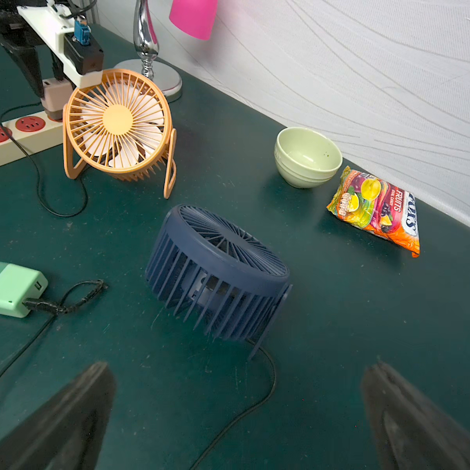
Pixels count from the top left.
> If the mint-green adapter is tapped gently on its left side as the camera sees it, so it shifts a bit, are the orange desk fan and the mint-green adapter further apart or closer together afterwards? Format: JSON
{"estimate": "closer together"}
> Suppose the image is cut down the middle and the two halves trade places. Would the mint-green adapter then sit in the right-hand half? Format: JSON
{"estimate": "yes"}
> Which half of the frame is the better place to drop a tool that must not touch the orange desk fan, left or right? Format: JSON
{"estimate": "right"}
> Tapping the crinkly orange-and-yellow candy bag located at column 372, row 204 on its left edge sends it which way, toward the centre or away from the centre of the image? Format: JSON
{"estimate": "away from the centre"}
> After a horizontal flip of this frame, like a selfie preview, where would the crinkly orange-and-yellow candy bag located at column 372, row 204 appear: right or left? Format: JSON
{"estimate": "left"}
